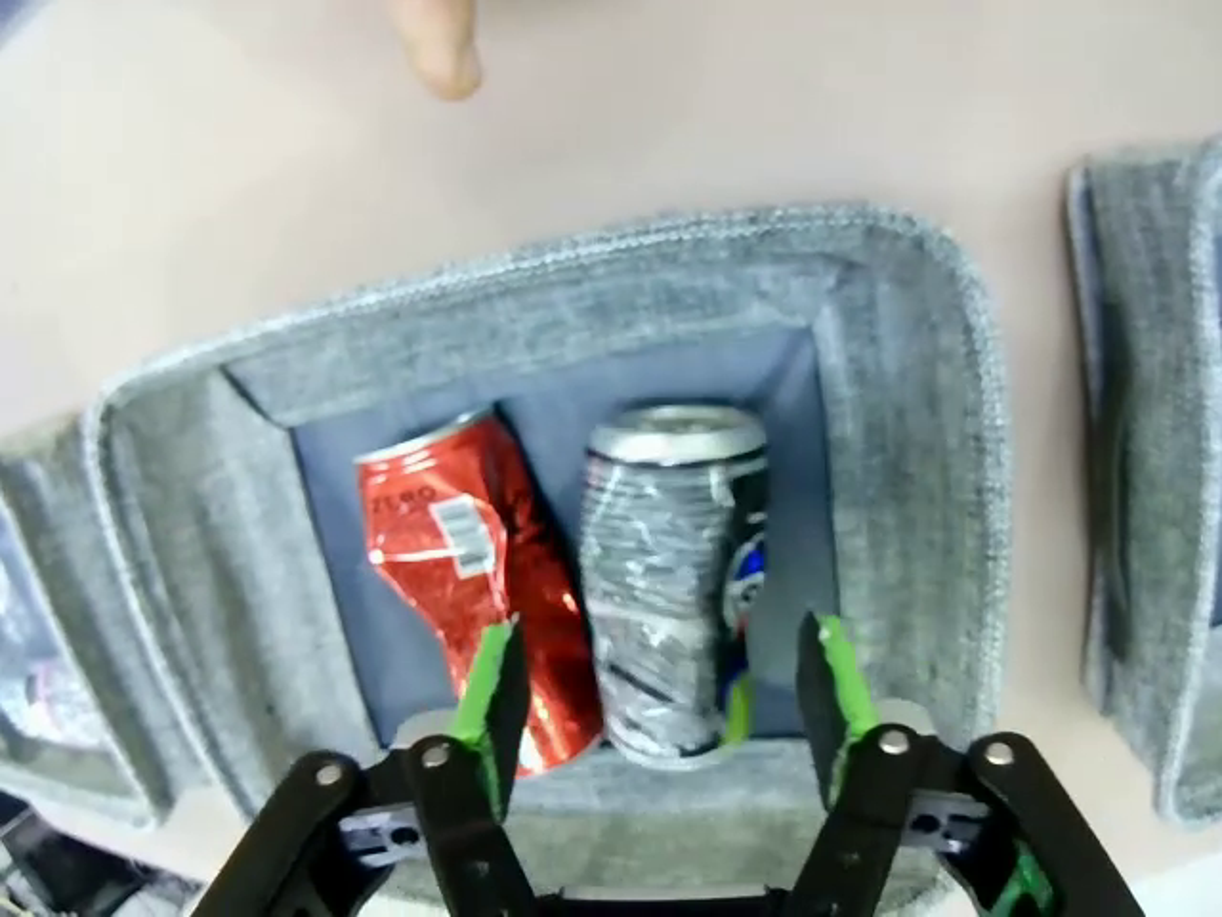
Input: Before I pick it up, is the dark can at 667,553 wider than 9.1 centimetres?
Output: nope
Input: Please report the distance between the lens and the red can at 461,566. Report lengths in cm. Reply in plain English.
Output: The distance from the camera to the red can at 461,566 is 22.1 centimetres.
